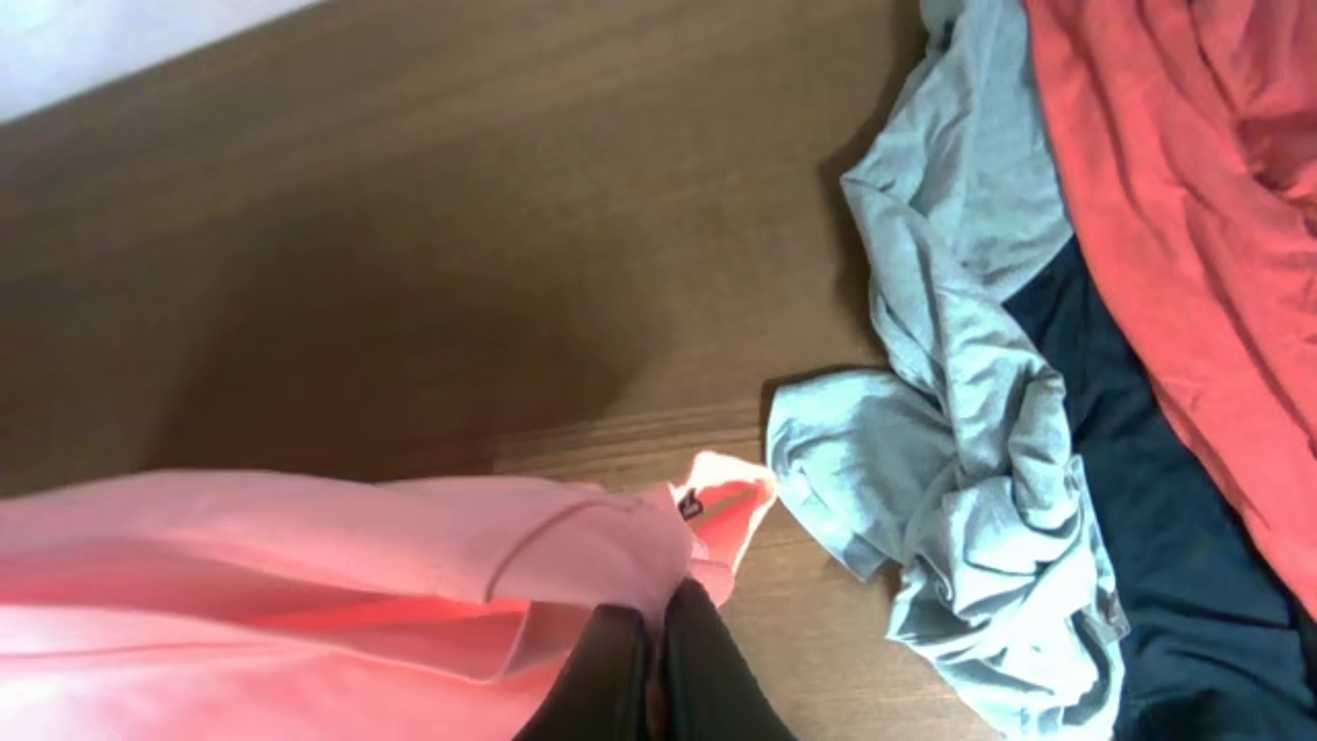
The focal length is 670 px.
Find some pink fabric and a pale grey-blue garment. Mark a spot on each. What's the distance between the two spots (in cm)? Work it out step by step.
Pink fabric: at (1178, 79), depth ≈ 36.9 cm
Pale grey-blue garment: at (931, 472), depth ≈ 40.5 cm
Gap in the image plane ≈ 25.7 cm
Depth gap = 40.5 − 36.9 = 3.6 cm
Straight-line distance = √(gap in the image plane² + depth gap²) = √(25.7² + 3.6²) = 26.0 cm
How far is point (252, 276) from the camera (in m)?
0.550
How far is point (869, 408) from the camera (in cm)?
43.2
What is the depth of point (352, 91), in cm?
53.7
